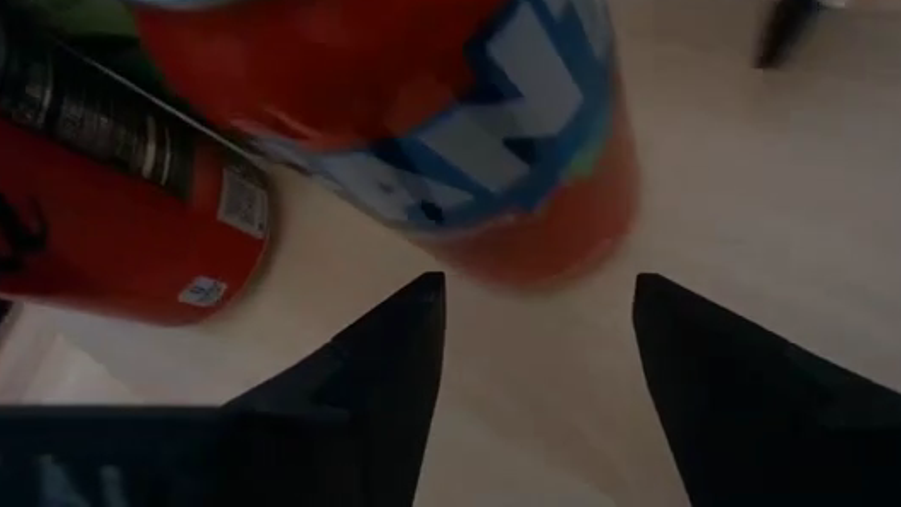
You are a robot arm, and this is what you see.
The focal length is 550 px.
how far should the hand go to the side and up or down to be in front of the red can at x=108, y=209
In centimetres, please. Answer in JSON. Positive means right and up. -> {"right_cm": -10.4, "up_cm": 0.9}
Given the gripper's current pointing direction, how far ahead of the fingertips is the red can at x=108, y=209 (centimetres)? Answer in JSON. -> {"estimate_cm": 2.9}
